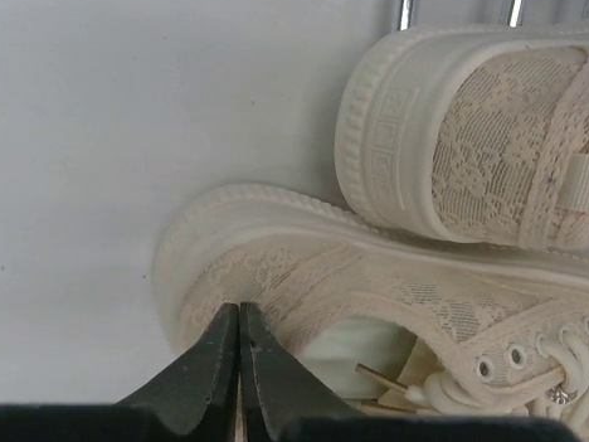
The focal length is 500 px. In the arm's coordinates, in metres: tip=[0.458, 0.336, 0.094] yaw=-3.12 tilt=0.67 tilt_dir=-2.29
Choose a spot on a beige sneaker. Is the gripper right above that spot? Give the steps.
Beige sneaker: pixel (490, 135)
Spot straight below the gripper: (202, 278)
Error right in the image ≈ 0.071 m
Error up in the image ≈ 0.051 m
Image right, in the arm's axes = (cos(yaw), sin(yaw)) = (cos(-3.12), sin(-3.12)) = (-1.000, -0.022)
Image up, in the arm's axes = (-sin(yaw), cos(yaw)) = (0.022, -1.000)
Move = error right × image right + error up × image up = 0.071 × (-1.000, -0.022) + 0.051 × (0.022, -1.000) = (-0.070, -0.053) m
Target = tip + move = (0.458, 0.336) + (-0.070, -0.053) = (0.388, 0.283) m
Distance to move = √((-0.070)² + (-0.053)²) = 0.088 m
Lined up (within 0.02 m)? 0.088 ≥ 0.02, so no
